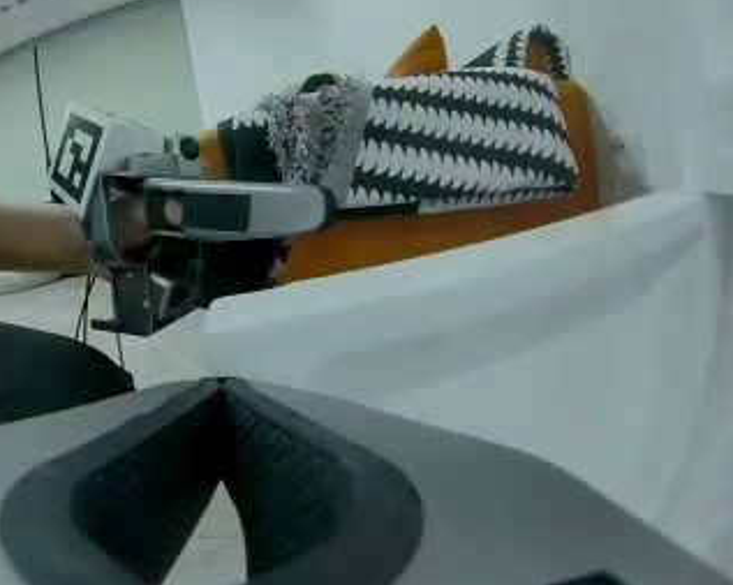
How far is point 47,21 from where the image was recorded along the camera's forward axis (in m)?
1.69

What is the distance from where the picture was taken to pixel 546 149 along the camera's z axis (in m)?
0.47

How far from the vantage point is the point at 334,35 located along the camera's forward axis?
1802 millimetres

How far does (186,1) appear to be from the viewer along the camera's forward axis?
2053 millimetres

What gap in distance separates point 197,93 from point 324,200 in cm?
304.2

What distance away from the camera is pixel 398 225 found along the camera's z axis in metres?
0.51

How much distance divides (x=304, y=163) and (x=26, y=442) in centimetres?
41.6

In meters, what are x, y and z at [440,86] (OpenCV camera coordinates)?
(0.122, -0.279, 0.462)

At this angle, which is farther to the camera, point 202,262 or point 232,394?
point 202,262

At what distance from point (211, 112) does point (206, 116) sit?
2.27 inches

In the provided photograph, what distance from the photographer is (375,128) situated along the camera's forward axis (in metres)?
0.44

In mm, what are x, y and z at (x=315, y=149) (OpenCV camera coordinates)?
(-57, -180, 421)

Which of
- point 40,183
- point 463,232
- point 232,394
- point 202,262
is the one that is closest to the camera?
point 232,394

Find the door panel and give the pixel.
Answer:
[514,306]

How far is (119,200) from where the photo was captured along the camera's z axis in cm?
16.5

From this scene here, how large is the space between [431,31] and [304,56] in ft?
7.94

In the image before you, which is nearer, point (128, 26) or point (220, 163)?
point (220, 163)

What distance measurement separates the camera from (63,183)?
15.8 cm
